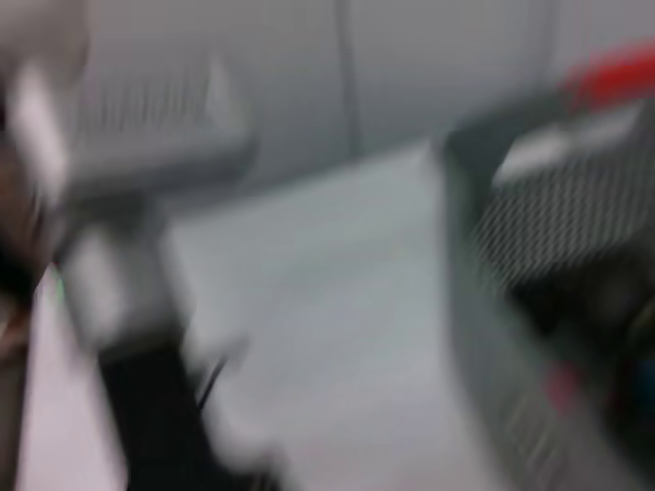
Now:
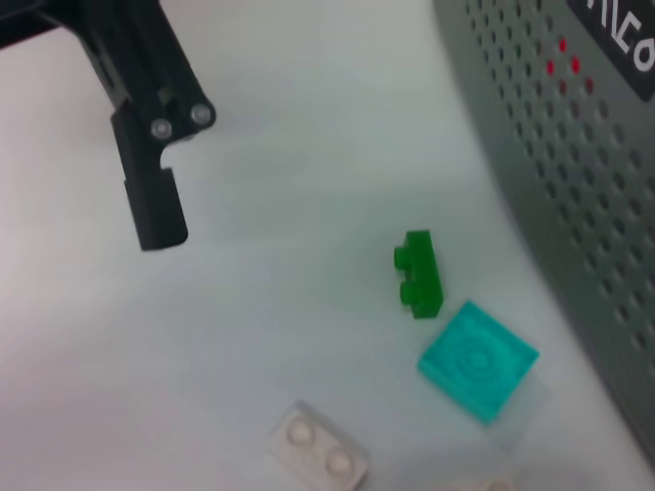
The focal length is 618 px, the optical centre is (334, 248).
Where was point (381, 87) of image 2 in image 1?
[414, 454]
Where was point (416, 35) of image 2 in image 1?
[429, 408]
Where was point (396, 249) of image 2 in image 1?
out of view
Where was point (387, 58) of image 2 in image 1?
[414, 430]
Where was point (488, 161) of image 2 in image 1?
out of view
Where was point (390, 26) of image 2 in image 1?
[411, 404]
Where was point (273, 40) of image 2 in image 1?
[341, 432]
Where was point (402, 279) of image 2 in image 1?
out of view
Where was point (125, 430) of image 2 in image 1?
out of view
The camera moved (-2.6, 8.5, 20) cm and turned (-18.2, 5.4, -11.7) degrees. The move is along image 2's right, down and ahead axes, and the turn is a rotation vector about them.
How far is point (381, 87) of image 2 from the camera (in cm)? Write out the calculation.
In image 1: (414, 454)
Lens distortion: small
With the camera's turn undone = (414, 454) rotated by (18.2, -5.4, 11.7) degrees = (331, 256)
Shift in y = 256 - 87 = 169 px
Pixels from centre = 256 - 248 = 8 px
Depth = (focal length * move down - pixels from centre * move ahead) / shift = (618 * 8.5 - 8 * 20) / 169 = (5253 - 160) / 169 = 5093 / 169 = 30.1 cm
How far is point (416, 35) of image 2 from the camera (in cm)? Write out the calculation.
In image 1: (429, 408)
Lens distortion: small
With the camera's turn undone = (429, 408) rotated by (18.2, -5.4, 11.7) degrees = (355, 218)
Shift in y = 218 - 35 = 183 px
Pixels from centre = 218 - 248 = -30 px
Depth = (focal length * move down - pixels from centre * move ahead) / shift = (618 * 8.5 - (-30) * 20) / 183 = (5253 - (-600)) / 183 = 5853 / 183 = 32.0 cm
